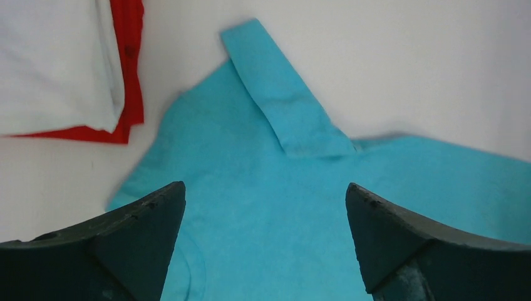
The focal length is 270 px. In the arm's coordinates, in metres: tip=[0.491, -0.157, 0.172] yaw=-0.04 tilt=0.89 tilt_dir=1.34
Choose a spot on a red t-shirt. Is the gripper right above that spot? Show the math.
Red t-shirt: pixel (128, 63)
Spot straight below the gripper: (233, 169)
Offset right in the image ≈ -0.105 m
Offset up in the image ≈ 0.107 m
Image right, in the arm's axes = (cos(yaw), sin(yaw)) = (cos(-0.04), sin(-0.04)) = (0.999, -0.040)
Image up, in the arm's axes = (-sin(yaw), cos(yaw)) = (0.040, 0.999)
Move = offset right × image right + offset up × image up = -0.105 × (0.999, -0.040) + 0.107 × (0.040, 0.999) = (-0.101, 0.111) m
Goal = tip + move = (0.491, -0.157) + (-0.101, 0.111) = (0.390, -0.046) m
Length of the move = √((-0.101)² + 0.111²) = 0.150 m
Lined up (within 0.02 m)? 0.150 ≥ 0.02, so no
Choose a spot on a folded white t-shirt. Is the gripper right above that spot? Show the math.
Folded white t-shirt: pixel (50, 63)
Spot straight below the gripper: (233, 169)
Offset right in the image ≈ -0.153 m
Offset up in the image ≈ 0.090 m
Image right, in the arm's axes = (cos(yaw), sin(yaw)) = (cos(-0.04), sin(-0.04)) = (0.999, -0.040)
Image up, in the arm's axes = (-sin(yaw), cos(yaw)) = (0.040, 0.999)
Move = offset right × image right + offset up × image up = -0.153 × (0.999, -0.040) + 0.090 × (0.040, 0.999) = (-0.149, 0.096) m
Goal = tip + move = (0.491, -0.157) + (-0.149, 0.096) = (0.342, -0.061) m
Length of the move = √((-0.149)² + 0.096²) = 0.177 m
Lined up (within 0.02 m)? 0.177 ≥ 0.02, so no
